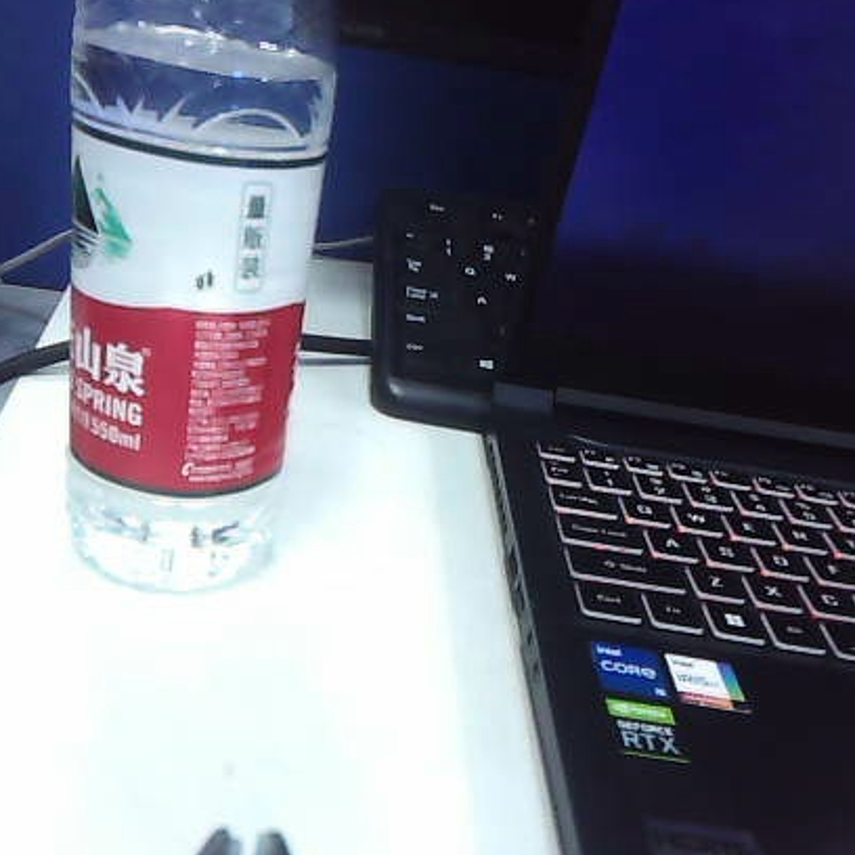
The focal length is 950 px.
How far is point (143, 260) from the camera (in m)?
0.225
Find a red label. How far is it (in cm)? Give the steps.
Pixel: (189, 395)
Edges: (72, 388), (285, 402)
Span in pixels = sqrt((285 - 72)**2 + (402 - 388)**2) = 213 px
True span ~ 5.6 cm
Depth = focal length * true span / span in pixels = 950 * 5.6 / 213 = 25.0 cm
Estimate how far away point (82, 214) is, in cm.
23.1
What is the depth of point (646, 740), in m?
0.219
